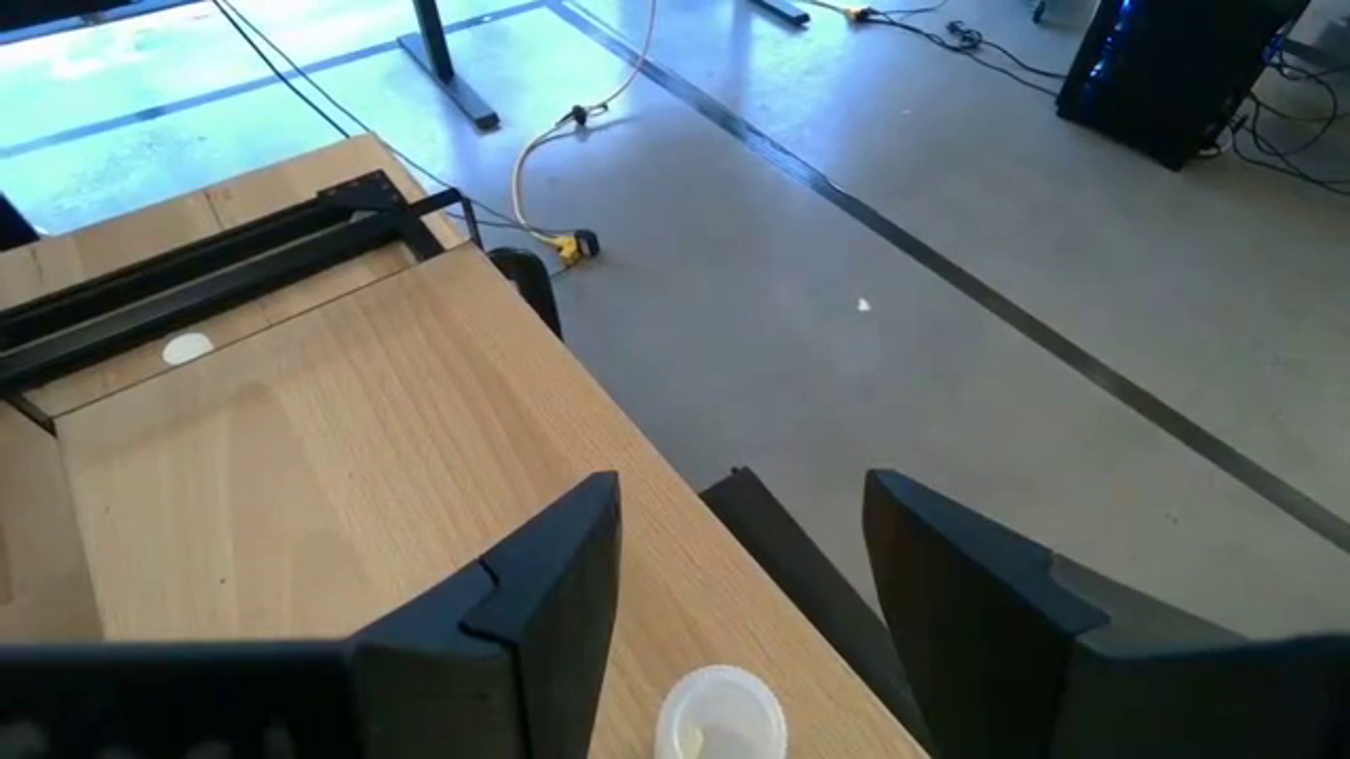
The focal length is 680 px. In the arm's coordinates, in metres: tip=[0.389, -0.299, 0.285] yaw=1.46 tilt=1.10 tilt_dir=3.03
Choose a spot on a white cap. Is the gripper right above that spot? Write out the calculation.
White cap: pixel (720, 724)
Going straight down, the gripper lands at: (728, 678)
Offset right in the picture ≈ -0.002 m
Offset up in the picture ≈ -0.009 m
Picture right, in the arm's axes = (cos(yaw), sin(yaw)) = (cos(1.46), sin(1.46)) = (0.111, 0.994)
Picture up, in the arm's axes = (-sin(yaw), cos(yaw)) = (-0.994, 0.111)
Move = offset right * picture right + offset up * picture up = -0.002 * (0.111, 0.994) + (-0.009) * (-0.994, 0.111) = (0.009, -0.003) m
Target = tip + move = (0.389, -0.299) + (0.009, -0.003) = (0.398, -0.302) m
Distance to move = sqrt(0.009^2 + (-0.003)^2) = 0.009 m
Lined up (within 0.02 m)? 0.009 < 0.02, so yes
